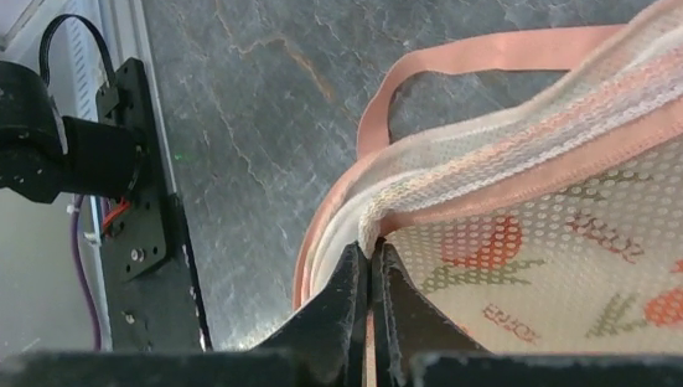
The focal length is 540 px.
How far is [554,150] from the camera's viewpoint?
137mm

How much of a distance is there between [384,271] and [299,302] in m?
0.25

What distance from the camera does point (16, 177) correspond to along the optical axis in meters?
0.39

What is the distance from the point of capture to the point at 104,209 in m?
0.52

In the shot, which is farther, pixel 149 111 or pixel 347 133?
pixel 149 111

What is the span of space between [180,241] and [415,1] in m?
0.26

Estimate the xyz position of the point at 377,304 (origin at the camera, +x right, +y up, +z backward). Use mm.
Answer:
(7, -21, -100)

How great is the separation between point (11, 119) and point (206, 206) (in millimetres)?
141

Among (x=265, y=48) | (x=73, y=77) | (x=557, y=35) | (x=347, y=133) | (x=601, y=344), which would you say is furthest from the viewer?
(x=73, y=77)

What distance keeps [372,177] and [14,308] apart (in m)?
0.49

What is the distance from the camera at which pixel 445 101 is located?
30.5 centimetres

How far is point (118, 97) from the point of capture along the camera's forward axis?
1.645 ft

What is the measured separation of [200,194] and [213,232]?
0.04 m

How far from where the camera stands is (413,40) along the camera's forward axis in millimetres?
325

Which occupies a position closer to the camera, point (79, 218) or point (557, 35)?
point (557, 35)

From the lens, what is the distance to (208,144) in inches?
17.22

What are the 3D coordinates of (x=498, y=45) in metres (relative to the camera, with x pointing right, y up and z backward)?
(0.086, 0.080, -0.286)

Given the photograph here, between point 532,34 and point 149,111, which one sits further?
point 149,111

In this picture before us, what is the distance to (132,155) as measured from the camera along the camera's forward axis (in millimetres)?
462

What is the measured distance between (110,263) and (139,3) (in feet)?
0.82

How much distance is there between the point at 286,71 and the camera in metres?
0.39

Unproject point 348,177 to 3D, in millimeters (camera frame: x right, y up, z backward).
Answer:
(5, 10, -337)

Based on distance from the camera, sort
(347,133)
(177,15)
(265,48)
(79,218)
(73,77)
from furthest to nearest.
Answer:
(73,77) → (79,218) → (177,15) → (265,48) → (347,133)
